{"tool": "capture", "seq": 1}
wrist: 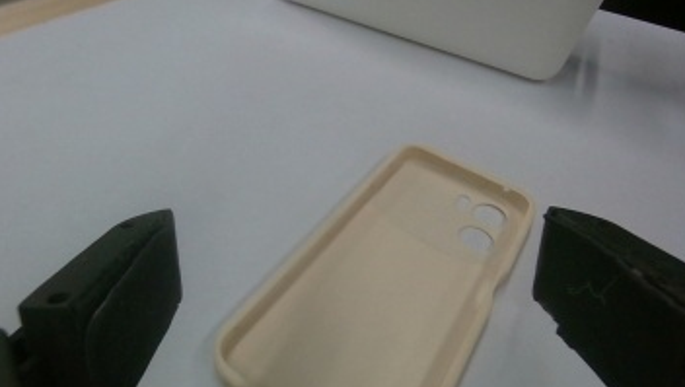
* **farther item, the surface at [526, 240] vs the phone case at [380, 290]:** the surface at [526, 240]
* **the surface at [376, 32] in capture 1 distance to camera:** 15.1 in
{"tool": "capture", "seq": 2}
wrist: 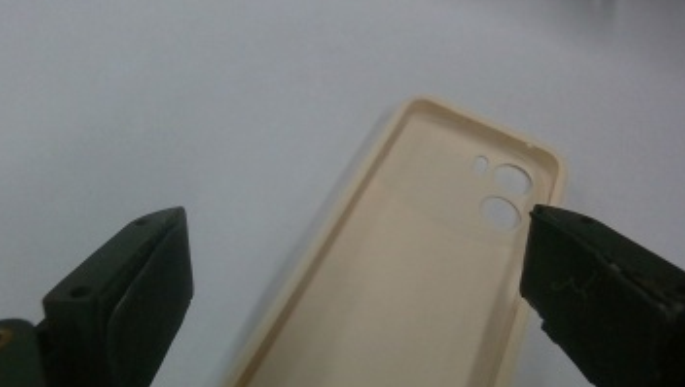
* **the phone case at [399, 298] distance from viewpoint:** 6.3 in
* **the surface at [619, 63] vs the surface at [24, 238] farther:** the surface at [619, 63]
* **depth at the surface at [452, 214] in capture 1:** 9.0 in
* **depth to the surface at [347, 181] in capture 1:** 9.5 in
